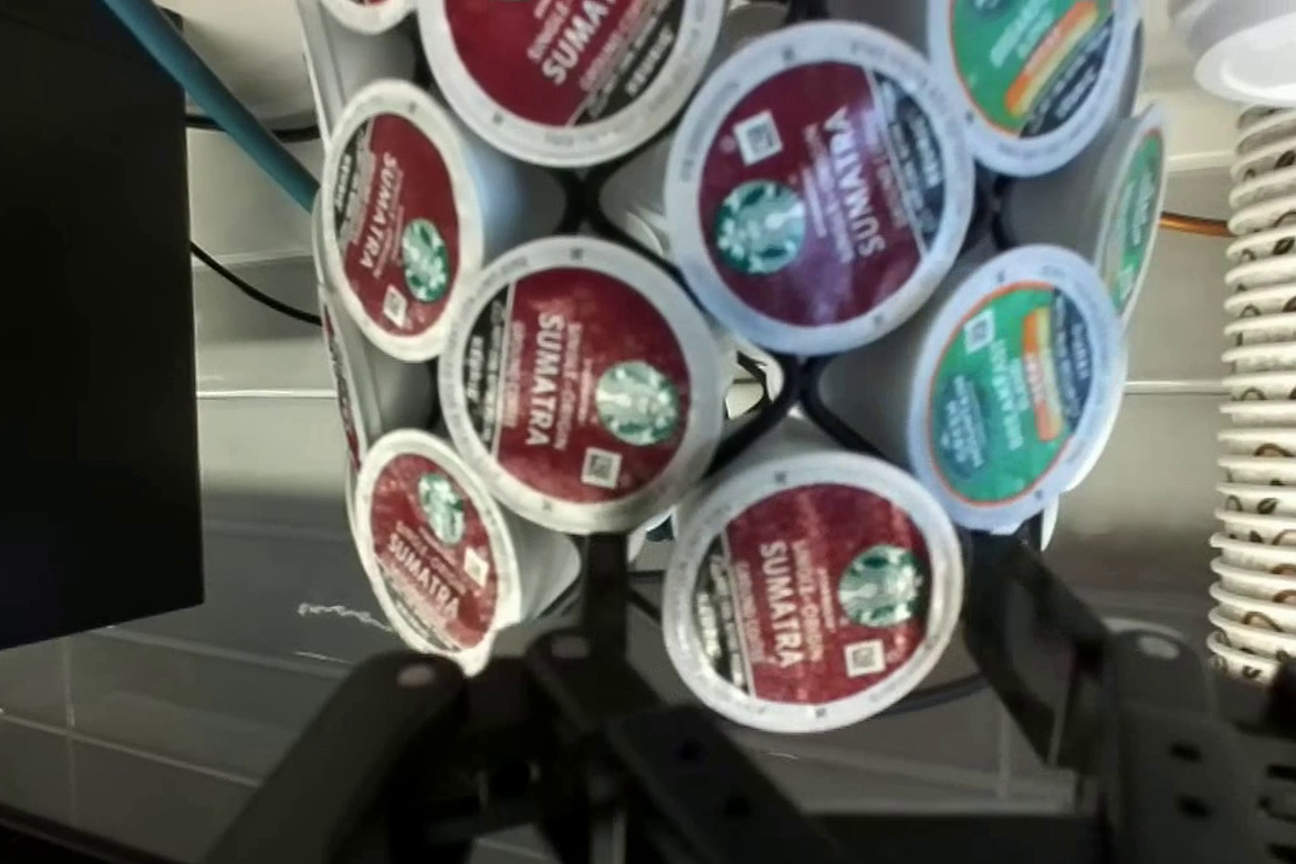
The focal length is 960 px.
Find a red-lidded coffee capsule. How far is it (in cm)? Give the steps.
Pixel: (818, 595)
Edge pixels: (662, 605), (964, 578)
Apparent size = √((964 − 662)² + (605 − 578)²) = 303 px
Physical size ≈ 5.0 cm
Depth = focal length × physical size / apparent size = 960 × 5.0 / 303 = 15.8 cm
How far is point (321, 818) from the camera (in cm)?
9.1
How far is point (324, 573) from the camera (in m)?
0.729
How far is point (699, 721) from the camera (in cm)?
9.9
